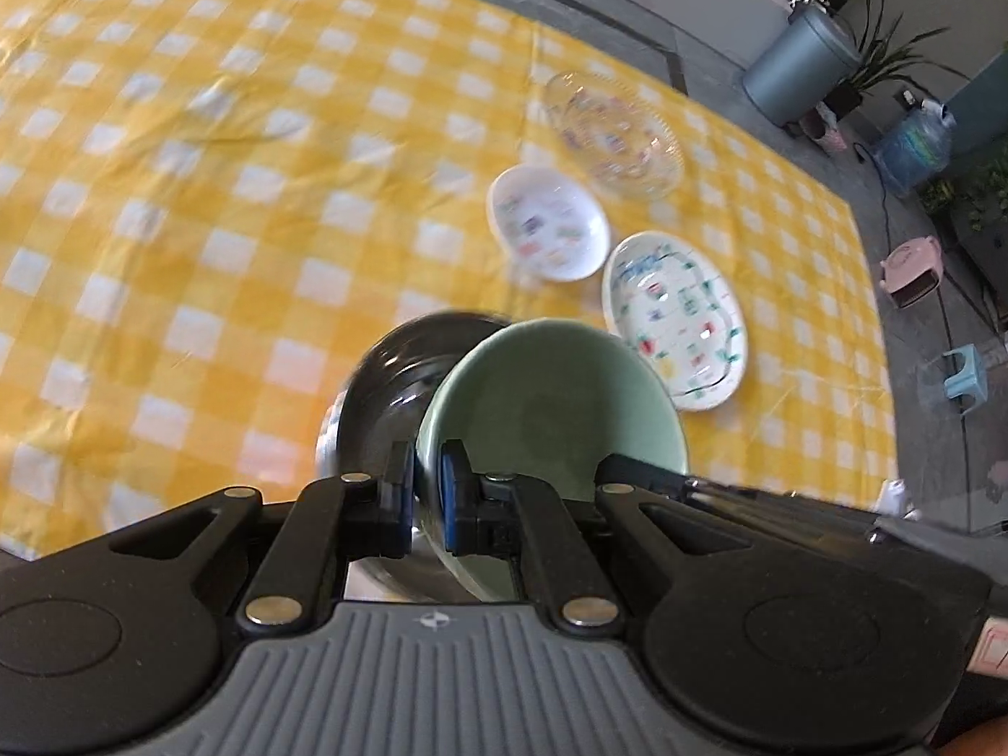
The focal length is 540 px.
To make the centring error on the grey bin @ [814, 53] worse, should the camera be rotated left or right?
A) left B) right
A
If the grey bin @ [814, 53] were nudged away from the picture's centre line, which way would it travel, left or right?
A) left B) right
B
